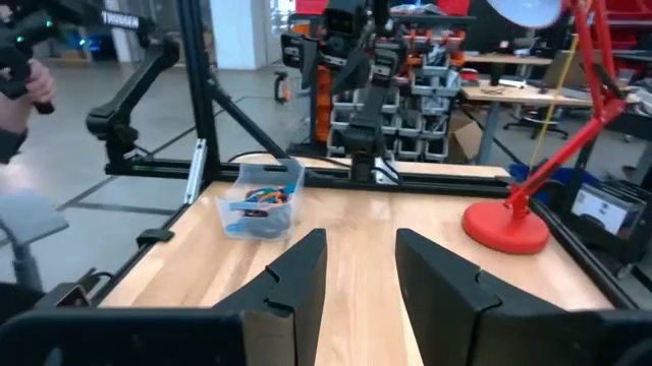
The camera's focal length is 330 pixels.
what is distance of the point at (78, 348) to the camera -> 36 millimetres.
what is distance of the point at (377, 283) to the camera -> 497 millimetres.
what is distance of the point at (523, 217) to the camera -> 605 millimetres.
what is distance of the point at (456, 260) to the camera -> 79 millimetres.
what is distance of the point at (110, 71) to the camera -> 5494 millimetres.
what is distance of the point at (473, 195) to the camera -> 740 millimetres.
